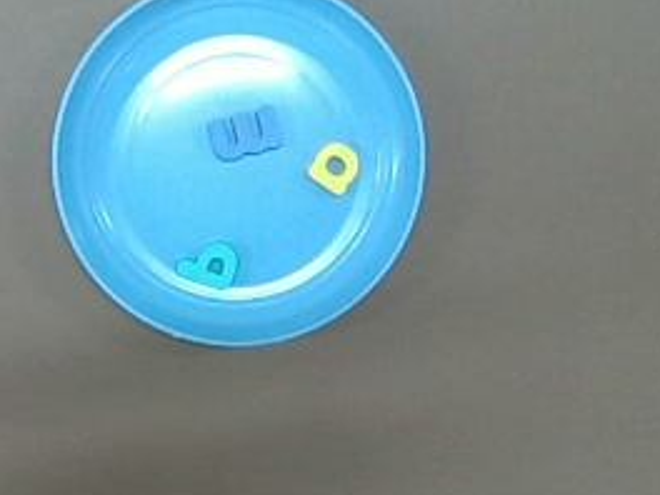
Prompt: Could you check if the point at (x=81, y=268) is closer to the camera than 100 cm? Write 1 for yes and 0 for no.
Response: 1

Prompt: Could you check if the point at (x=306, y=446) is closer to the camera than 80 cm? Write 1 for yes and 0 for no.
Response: 1

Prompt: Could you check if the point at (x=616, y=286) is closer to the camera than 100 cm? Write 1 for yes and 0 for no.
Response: 1

